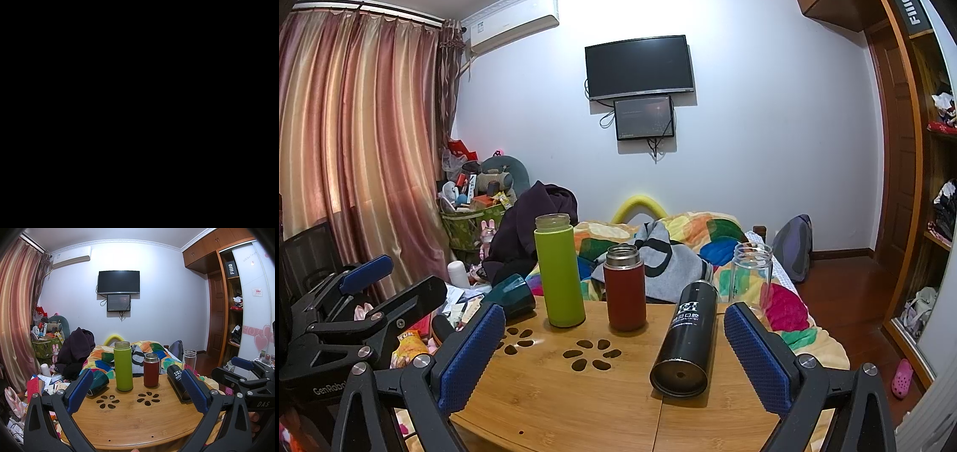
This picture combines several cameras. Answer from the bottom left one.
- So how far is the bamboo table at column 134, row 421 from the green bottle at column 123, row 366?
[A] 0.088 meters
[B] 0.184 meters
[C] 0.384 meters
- B
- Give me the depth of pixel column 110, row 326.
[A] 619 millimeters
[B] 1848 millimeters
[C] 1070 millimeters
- B
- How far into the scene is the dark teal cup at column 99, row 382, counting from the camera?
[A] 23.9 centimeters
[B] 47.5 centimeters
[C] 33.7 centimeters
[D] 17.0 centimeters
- C
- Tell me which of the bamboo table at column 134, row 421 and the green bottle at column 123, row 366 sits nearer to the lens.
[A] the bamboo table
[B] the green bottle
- A
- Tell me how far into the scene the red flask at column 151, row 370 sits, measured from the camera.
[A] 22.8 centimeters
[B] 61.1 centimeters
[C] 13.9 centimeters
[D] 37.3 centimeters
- D
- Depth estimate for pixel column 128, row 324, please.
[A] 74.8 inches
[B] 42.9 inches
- A
